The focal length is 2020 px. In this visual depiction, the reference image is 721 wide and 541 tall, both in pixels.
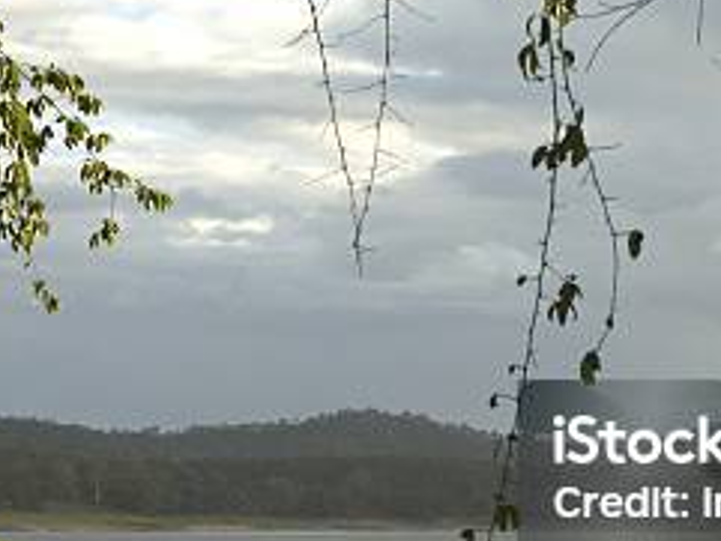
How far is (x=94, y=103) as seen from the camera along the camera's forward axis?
8778mm

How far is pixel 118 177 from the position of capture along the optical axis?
881 cm

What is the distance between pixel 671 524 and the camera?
713 cm

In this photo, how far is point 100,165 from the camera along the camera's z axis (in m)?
8.77
